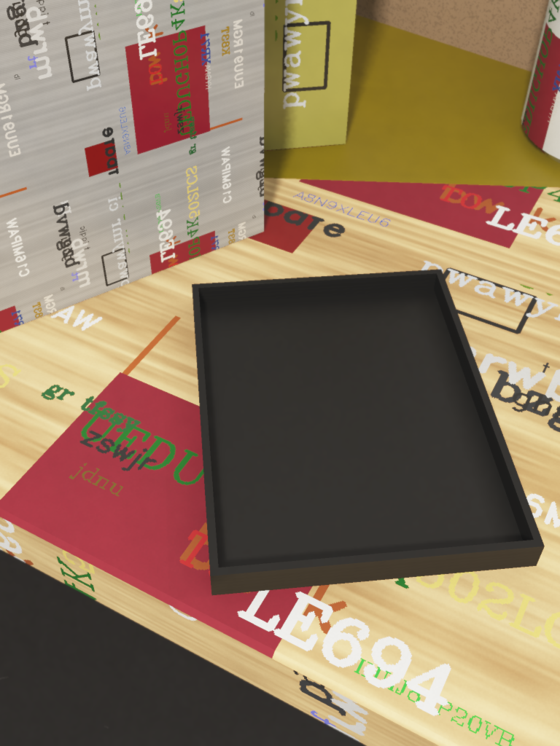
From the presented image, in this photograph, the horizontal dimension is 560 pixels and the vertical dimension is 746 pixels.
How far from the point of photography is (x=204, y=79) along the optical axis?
34.3 centimetres

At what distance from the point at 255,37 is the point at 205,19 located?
0.025 meters

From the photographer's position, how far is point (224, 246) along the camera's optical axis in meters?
0.406

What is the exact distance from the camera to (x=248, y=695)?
1.001 m

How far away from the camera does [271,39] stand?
0.419 meters

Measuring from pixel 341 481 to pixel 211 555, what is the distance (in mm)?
57

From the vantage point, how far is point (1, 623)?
3.469ft

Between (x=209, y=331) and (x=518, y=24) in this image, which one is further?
(x=518, y=24)

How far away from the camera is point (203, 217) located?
387mm

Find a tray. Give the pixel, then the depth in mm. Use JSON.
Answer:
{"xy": [349, 436], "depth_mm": 325}

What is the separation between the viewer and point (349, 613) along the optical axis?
278mm

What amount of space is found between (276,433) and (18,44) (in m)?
0.161

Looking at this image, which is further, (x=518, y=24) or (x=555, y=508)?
(x=518, y=24)

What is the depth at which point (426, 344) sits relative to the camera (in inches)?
14.14

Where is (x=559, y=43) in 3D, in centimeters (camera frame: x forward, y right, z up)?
(42.2, 13.5, 15.9)

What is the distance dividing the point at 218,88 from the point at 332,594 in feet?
0.658

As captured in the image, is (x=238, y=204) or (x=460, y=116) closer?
(x=238, y=204)

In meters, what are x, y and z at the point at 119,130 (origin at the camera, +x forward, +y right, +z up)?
(0.335, -0.061, 0.093)
